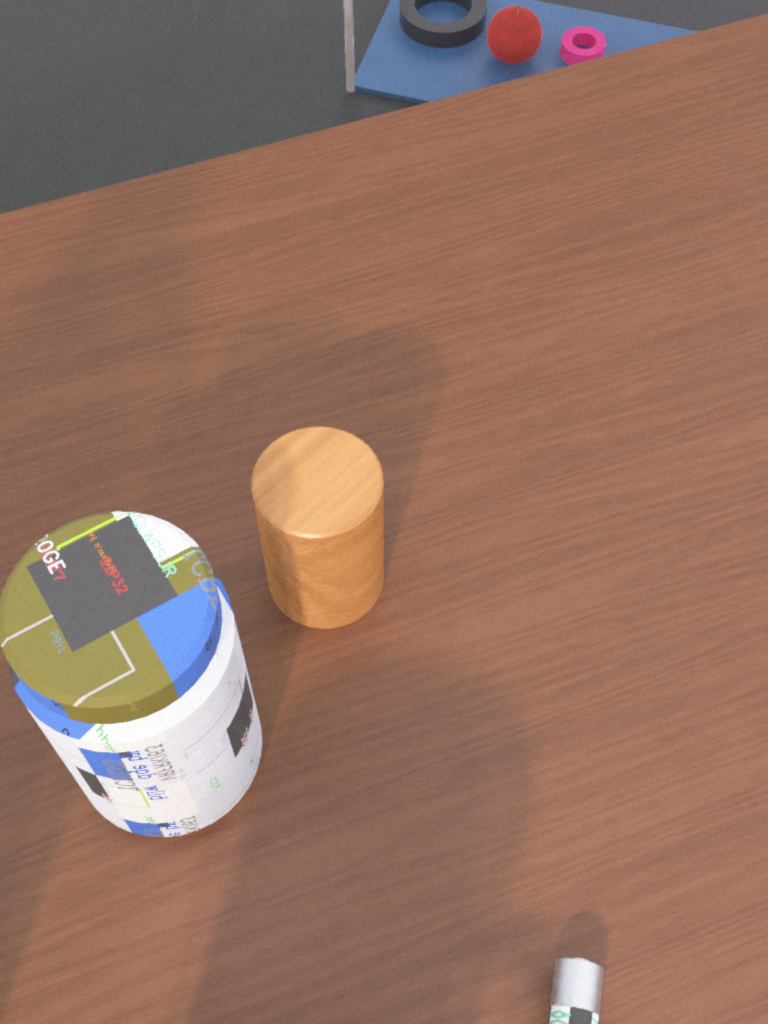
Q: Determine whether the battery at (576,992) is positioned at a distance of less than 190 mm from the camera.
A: no
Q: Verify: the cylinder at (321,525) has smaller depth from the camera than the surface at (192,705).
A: no
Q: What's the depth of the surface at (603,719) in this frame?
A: 406 mm
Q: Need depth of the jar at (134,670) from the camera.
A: 296 mm
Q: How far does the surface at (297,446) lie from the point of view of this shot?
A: 383 mm
